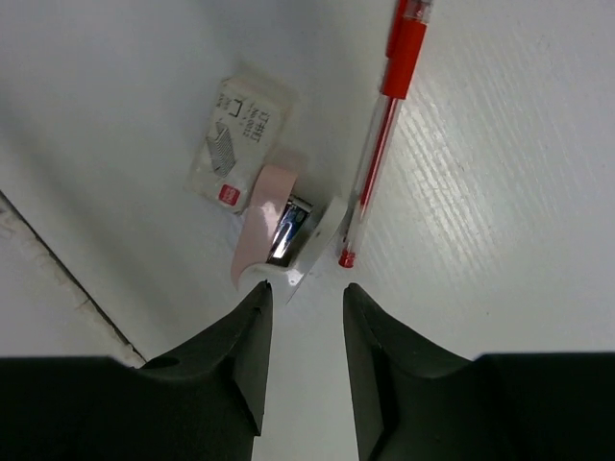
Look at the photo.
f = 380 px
The z-distance from the camera to point x=470, y=62 is 15.9 cm.
From the viewpoint of this photo, point x=303, y=96 is 17.0 cm away.
Of the two, point x=528, y=50 and point x=363, y=242, the one nearest the camera is point x=528, y=50.
